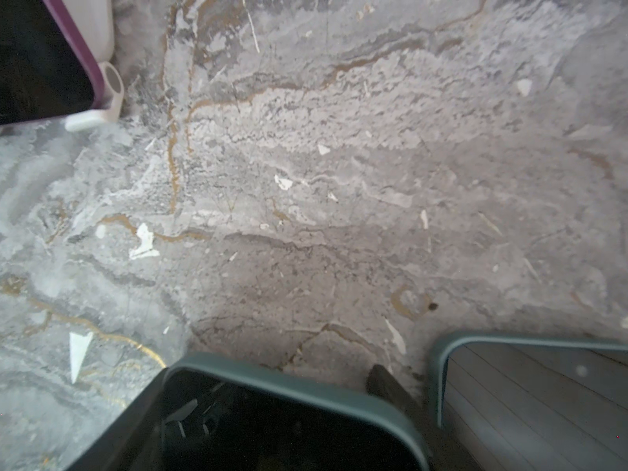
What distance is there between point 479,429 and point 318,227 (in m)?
0.081

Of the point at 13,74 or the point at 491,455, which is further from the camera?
the point at 491,455

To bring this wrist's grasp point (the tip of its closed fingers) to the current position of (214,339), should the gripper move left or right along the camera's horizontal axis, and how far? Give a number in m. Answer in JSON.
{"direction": "left", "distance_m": 0.022}

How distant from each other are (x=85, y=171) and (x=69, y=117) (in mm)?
22

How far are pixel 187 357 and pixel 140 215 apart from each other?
0.181ft

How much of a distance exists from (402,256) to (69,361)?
5.41 inches

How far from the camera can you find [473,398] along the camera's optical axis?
0.098 m

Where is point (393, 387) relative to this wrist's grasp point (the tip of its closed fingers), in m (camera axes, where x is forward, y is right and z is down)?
(-0.009, 0.040, -0.006)

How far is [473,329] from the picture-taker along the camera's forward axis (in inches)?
4.22

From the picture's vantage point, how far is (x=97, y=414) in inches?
3.67

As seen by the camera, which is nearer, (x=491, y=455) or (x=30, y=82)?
(x=30, y=82)

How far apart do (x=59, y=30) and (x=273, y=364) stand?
0.404 feet

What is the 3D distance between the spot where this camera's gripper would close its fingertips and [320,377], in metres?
0.020

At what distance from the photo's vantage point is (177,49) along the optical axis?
3.90 inches

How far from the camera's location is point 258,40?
0.335 ft

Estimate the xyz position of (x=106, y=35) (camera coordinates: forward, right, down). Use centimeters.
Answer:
(9.3, -8.3, -7.6)

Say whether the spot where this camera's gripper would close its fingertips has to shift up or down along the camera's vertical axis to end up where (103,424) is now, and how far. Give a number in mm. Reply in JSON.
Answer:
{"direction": "down", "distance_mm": 22}

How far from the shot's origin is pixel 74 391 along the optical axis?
9.2 cm

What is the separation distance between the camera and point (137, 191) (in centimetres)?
9.6

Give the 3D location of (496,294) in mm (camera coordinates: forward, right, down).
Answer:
(108, 65, 20)

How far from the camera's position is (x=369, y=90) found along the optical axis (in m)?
0.106

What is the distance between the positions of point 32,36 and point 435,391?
0.164m

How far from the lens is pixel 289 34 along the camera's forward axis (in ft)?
0.339

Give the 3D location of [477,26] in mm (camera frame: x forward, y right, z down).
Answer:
(110, 60, -74)
